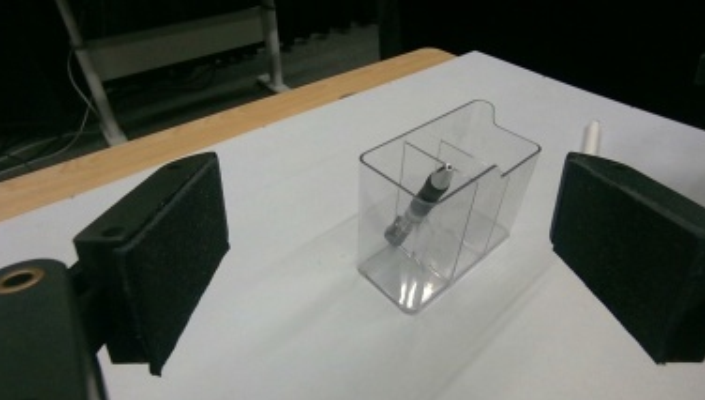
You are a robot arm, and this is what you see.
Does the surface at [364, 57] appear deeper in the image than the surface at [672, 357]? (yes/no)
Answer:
Yes.
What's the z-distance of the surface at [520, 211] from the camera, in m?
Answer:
0.37
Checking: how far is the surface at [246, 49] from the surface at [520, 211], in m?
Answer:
2.35
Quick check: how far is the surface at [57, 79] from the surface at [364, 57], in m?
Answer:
1.56
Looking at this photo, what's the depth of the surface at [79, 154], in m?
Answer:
1.66
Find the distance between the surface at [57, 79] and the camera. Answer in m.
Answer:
1.55
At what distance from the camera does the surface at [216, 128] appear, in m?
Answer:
0.51
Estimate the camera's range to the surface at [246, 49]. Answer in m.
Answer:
2.39
